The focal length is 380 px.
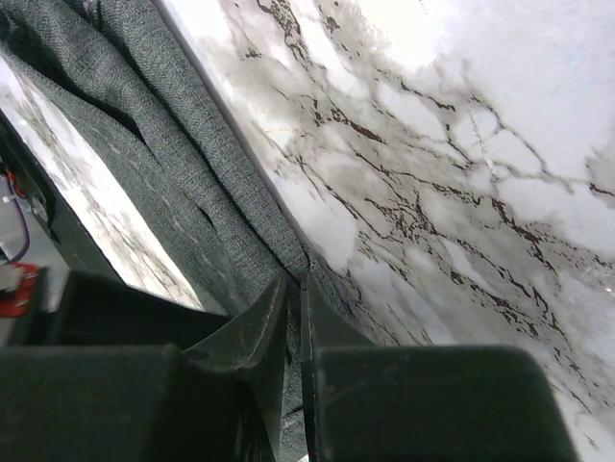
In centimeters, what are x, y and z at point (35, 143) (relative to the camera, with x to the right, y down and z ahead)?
(-25.8, -8.3, 34.9)

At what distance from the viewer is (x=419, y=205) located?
0.117 meters

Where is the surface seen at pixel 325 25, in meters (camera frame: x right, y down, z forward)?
(0.004, -0.062, 0.112)

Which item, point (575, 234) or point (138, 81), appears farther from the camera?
point (138, 81)

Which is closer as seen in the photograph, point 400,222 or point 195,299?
point 400,222

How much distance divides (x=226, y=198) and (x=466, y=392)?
5.24 inches

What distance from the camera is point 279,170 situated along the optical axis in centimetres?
15.1

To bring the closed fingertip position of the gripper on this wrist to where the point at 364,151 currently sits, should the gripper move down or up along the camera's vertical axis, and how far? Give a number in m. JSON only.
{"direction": "up", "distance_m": 0.046}

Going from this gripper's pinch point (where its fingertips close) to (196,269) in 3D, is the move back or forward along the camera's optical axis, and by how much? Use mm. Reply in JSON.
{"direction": "forward", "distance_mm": 39}

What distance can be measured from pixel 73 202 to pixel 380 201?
13.04 inches

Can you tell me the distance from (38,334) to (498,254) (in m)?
0.145

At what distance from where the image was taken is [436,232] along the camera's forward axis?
11.7 cm

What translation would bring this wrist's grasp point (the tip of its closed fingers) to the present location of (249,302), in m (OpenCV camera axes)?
(-0.021, 0.012, 0.022)

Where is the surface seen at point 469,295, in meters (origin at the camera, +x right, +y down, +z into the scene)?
(0.051, 0.020, 0.120)

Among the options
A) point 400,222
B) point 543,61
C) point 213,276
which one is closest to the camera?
point 543,61

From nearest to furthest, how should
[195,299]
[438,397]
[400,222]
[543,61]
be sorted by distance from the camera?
1. [438,397]
2. [543,61]
3. [400,222]
4. [195,299]

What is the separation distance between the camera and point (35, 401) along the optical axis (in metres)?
0.031

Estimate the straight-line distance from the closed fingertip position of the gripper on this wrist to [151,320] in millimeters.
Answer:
60

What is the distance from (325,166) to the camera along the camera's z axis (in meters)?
0.135

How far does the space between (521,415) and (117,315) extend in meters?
0.146

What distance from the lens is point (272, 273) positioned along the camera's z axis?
152mm

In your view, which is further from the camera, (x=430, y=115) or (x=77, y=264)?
(x=77, y=264)

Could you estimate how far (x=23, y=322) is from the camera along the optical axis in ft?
0.386

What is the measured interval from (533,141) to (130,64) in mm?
152

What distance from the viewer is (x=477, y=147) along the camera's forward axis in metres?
0.099

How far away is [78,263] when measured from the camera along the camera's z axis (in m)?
0.427

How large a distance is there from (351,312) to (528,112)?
0.101 metres
